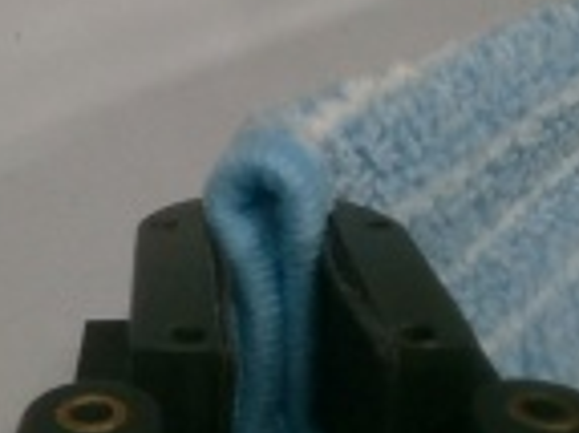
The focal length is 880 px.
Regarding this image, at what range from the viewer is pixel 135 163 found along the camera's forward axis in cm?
15.0

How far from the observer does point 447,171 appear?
115 millimetres

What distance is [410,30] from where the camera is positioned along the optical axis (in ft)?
0.64

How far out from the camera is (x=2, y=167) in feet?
0.45

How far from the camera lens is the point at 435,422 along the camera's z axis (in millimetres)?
72

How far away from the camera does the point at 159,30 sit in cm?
16.6
